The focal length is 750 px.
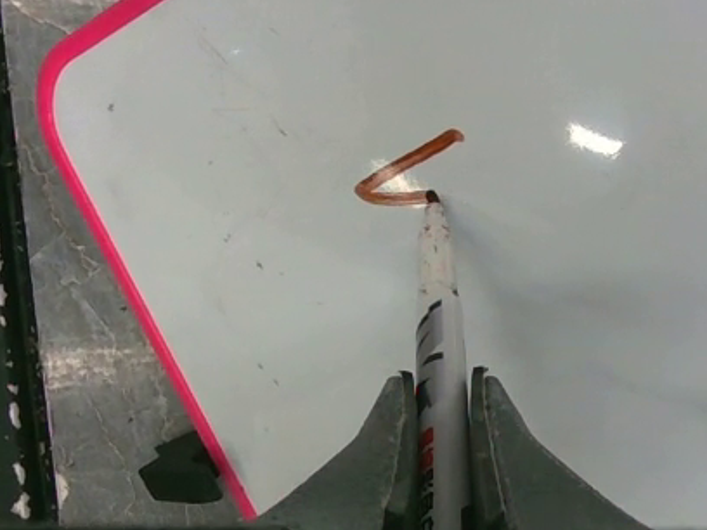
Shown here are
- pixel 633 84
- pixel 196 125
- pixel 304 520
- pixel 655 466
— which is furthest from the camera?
pixel 196 125

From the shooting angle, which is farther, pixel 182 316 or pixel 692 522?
pixel 182 316

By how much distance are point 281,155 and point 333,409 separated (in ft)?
0.246

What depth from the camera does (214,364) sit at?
0.238 metres

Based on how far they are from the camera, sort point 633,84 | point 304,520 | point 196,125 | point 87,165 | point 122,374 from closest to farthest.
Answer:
point 304,520 → point 633,84 → point 196,125 → point 87,165 → point 122,374

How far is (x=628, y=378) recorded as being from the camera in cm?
16.9

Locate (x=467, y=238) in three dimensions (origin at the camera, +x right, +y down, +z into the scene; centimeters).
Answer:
(2.7, -0.6, 17.8)

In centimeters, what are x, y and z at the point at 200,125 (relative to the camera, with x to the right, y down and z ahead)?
(-3.9, -3.6, 20.6)

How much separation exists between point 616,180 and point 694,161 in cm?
1.6

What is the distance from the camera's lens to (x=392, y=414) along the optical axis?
11.4cm

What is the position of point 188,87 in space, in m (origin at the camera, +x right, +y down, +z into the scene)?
(-0.041, -0.045, 0.203)

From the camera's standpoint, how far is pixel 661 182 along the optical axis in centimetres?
15.0

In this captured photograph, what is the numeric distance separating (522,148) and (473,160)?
1.2 cm

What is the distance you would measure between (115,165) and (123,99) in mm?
20

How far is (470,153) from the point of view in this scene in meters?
0.169

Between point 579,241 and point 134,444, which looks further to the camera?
point 134,444

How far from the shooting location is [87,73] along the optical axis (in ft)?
0.718

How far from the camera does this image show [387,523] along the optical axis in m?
0.074

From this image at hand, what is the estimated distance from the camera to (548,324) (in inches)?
6.88

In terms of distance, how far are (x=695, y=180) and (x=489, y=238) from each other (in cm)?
4.8

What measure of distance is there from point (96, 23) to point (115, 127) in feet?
0.089

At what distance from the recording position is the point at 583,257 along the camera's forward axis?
0.164 m

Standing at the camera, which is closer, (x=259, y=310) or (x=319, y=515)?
(x=319, y=515)
